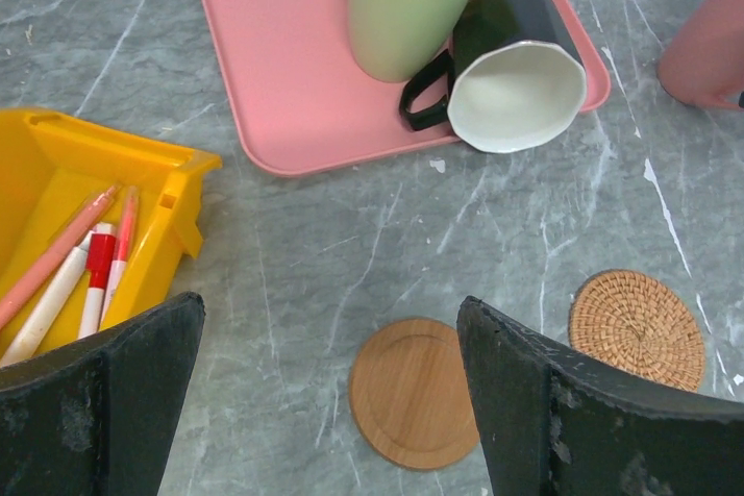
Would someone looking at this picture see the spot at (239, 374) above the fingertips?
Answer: no
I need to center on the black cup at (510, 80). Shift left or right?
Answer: right
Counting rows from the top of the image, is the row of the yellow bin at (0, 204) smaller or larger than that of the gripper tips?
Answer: smaller
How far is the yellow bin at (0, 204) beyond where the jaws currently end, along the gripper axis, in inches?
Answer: 3.9 inches
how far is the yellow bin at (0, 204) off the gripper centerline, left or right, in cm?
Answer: 19.4 centimeters to the left
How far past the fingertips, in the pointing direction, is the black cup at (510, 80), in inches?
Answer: 8.3 inches
